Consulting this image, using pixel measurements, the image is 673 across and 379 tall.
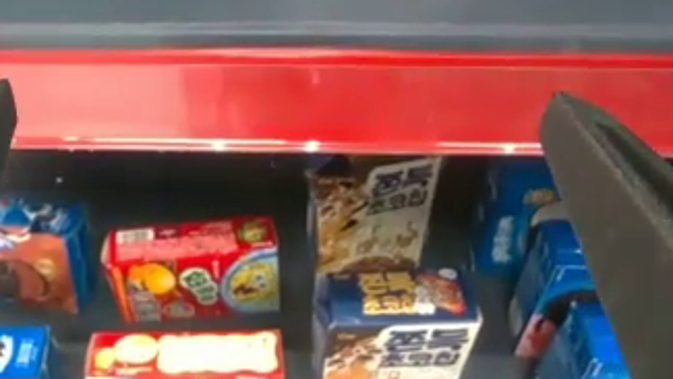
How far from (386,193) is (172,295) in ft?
0.711

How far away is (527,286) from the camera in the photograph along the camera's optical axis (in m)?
0.646

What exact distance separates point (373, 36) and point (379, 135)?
4.0 centimetres

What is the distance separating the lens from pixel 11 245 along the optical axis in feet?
1.934

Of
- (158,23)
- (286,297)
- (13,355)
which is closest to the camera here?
(158,23)

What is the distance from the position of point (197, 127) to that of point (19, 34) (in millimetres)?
84

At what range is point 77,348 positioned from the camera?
0.608 metres

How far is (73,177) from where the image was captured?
680mm

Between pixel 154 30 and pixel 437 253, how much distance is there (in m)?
0.504

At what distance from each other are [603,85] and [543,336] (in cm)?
40.1

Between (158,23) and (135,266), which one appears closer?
(158,23)

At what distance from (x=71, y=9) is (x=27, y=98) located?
43 millimetres

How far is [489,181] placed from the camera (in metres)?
0.685

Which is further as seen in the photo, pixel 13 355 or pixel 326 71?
pixel 13 355

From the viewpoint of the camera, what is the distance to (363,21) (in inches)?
11.00

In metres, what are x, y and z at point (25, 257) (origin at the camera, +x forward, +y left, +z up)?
(0.598, 0.287, -0.065)

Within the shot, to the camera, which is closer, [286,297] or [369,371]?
[369,371]

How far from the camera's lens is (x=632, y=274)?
0.102 meters

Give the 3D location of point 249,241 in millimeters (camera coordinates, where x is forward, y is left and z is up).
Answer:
(618, 80, -47)

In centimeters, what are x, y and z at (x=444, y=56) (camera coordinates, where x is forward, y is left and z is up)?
(27.6, -4.2, 5.3)

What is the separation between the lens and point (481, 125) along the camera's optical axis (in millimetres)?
287

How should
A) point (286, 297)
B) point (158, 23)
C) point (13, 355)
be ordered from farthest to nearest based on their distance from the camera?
point (286, 297), point (13, 355), point (158, 23)

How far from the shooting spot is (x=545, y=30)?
284 millimetres
